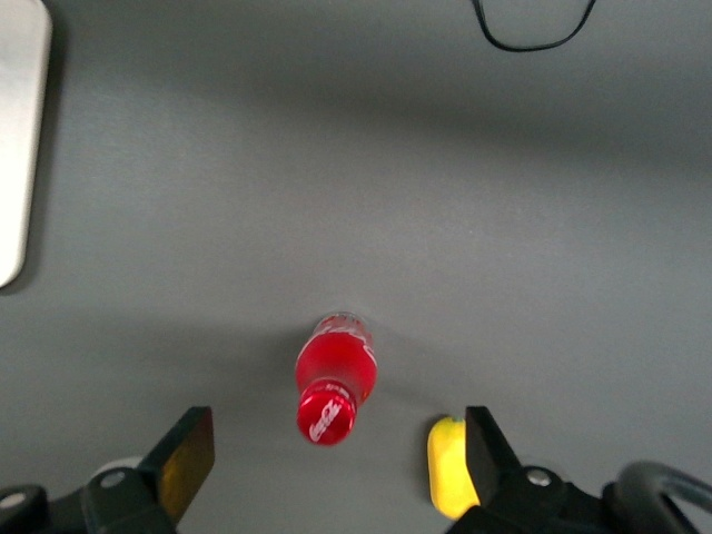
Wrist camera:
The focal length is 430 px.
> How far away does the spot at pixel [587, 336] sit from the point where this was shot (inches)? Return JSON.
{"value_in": 15.1}
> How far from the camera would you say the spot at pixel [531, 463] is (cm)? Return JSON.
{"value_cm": 38.4}
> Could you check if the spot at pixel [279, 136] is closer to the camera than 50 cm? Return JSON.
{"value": true}
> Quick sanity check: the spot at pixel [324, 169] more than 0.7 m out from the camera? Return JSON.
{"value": false}
